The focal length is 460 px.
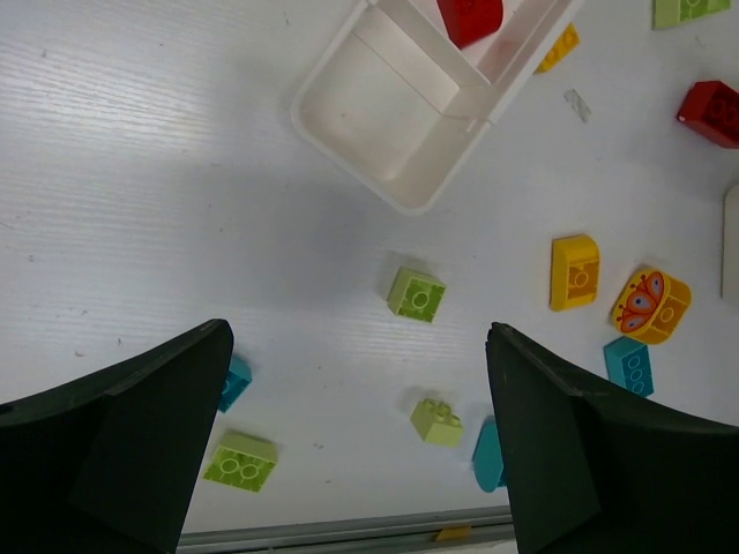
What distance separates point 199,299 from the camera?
1.010ft

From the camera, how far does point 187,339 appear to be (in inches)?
4.80

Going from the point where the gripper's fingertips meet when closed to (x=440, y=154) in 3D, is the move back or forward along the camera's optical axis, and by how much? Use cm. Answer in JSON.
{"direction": "forward", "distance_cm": 13.7}

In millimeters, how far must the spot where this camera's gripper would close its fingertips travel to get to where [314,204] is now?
176

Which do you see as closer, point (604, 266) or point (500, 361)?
point (500, 361)

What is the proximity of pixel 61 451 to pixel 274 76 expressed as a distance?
0.255 m

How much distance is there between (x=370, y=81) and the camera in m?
0.291

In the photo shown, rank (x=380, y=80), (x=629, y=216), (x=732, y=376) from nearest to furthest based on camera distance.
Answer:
(x=380, y=80), (x=629, y=216), (x=732, y=376)

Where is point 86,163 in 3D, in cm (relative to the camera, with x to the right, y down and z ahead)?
(-16.6, -6.9, 26.3)

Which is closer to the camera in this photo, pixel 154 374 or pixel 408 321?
pixel 154 374

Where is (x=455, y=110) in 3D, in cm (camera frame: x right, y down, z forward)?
(5.6, -11.2, 29.7)

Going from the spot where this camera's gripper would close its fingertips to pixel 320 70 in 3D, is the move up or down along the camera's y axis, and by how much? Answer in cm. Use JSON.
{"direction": "up", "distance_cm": 12.3}

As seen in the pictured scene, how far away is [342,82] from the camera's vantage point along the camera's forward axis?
286 mm

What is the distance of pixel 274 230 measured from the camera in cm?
30.7

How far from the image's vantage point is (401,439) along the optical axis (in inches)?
15.67

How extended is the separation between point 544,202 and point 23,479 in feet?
1.188

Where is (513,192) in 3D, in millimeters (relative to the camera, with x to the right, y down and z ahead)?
(111, -69, 349)

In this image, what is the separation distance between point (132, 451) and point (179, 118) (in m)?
0.231

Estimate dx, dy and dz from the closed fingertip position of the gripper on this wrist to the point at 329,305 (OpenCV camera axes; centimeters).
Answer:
(-2.3, 0.1, 18.7)

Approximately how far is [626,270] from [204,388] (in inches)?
15.64

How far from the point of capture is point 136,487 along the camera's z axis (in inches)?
3.68

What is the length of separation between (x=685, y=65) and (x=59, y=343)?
0.503 meters

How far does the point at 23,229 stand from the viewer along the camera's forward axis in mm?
265

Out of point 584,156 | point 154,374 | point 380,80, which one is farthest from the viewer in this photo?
point 584,156

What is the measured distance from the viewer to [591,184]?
367mm

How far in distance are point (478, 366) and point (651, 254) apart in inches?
7.51

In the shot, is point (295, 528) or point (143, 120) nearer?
point (143, 120)
